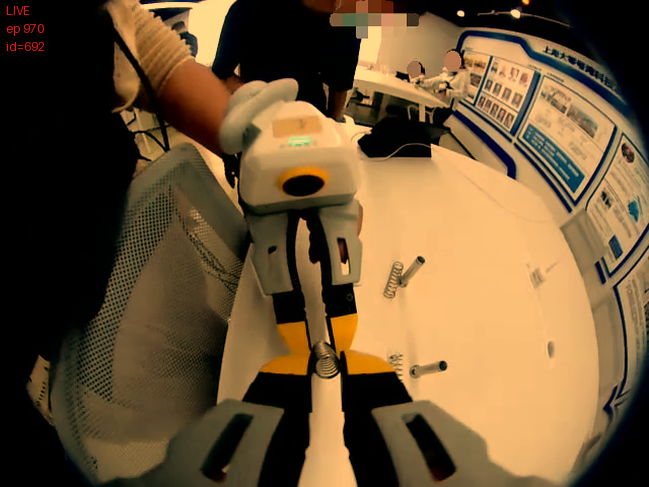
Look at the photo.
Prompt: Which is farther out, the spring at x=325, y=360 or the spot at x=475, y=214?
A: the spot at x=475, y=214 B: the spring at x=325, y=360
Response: A: the spot at x=475, y=214

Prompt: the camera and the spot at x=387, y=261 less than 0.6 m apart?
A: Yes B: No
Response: A: Yes

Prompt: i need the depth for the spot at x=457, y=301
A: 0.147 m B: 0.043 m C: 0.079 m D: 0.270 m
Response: D: 0.270 m

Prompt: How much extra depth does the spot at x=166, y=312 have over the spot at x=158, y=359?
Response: 0.027 m

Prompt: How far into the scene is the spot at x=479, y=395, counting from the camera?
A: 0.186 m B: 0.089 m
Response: A: 0.186 m

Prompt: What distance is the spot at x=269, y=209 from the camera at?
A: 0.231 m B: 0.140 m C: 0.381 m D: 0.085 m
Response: B: 0.140 m

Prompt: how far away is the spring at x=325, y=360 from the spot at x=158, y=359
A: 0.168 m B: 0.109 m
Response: A: 0.168 m

